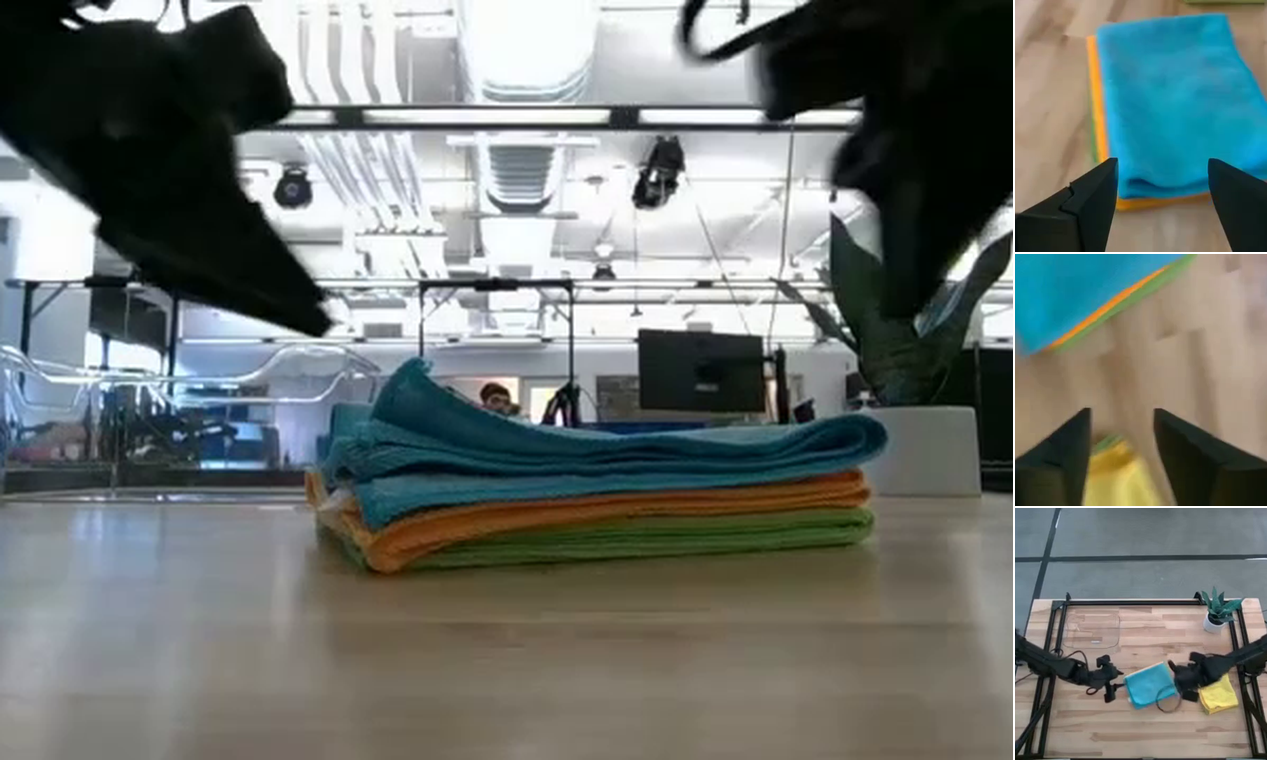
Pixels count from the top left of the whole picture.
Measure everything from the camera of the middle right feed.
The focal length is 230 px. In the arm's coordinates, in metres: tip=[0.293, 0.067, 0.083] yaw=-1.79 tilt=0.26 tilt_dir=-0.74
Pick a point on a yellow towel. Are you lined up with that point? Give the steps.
Yellow towel: at (1121, 444)
Going straight down, the gripper lands at: (1105, 386)
Offset right in the image ≈ 0.014 m
Offset up in the image ≈ -0.055 m
Image right, in the arm's axes = (cos(yaw), sin(yaw)) = (cos(-1.79), sin(-1.79)) = (-0.217, -0.976)
Image up, in the arm's axes = (-sin(yaw), cos(yaw)) = (0.976, -0.217)
Move = offset right * image right + offset up * image up = 0.014 * (-0.217, -0.976) + (-0.055) * (0.976, -0.217) = (-0.057, -0.002) m
Target = tip + move = (0.293, 0.067) + (-0.057, -0.002) = (0.236, 0.065) m
Length of the move = sqrt((-0.057)^2 + (-0.002)^2) = 0.057 m
Lined up (within 0.02 m)? 0.057 >= 0.02, so no
